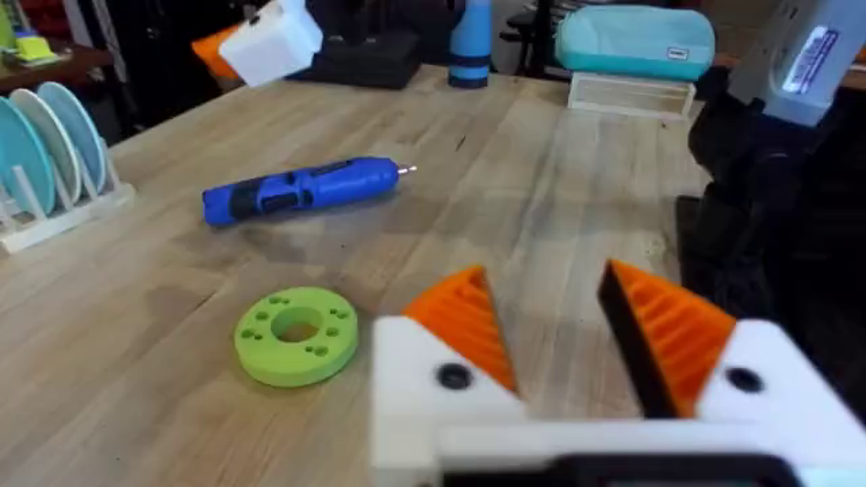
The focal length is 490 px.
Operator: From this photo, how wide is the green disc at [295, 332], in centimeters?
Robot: approx. 8.7 centimeters
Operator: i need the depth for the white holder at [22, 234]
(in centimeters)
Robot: approx. 46.0 centimeters
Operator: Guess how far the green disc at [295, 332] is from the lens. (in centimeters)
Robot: approx. 37.8 centimeters
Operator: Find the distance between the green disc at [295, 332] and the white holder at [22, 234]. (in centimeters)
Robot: approx. 30.0 centimeters
